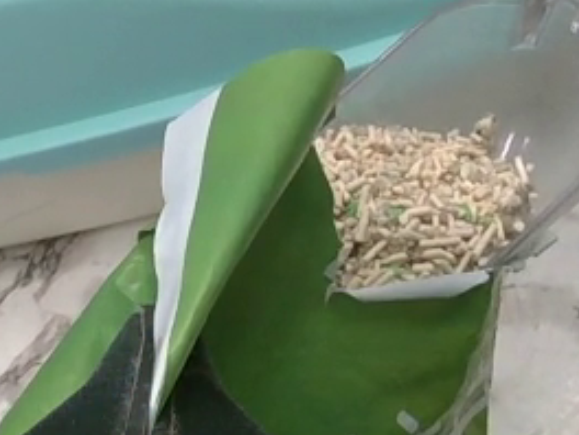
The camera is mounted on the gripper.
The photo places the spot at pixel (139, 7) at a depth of 35.3 cm.
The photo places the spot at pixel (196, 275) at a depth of 11.6 cm.
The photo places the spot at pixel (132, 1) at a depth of 35.1 cm.
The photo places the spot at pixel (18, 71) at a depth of 36.6 cm.
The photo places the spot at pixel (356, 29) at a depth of 37.0 cm.
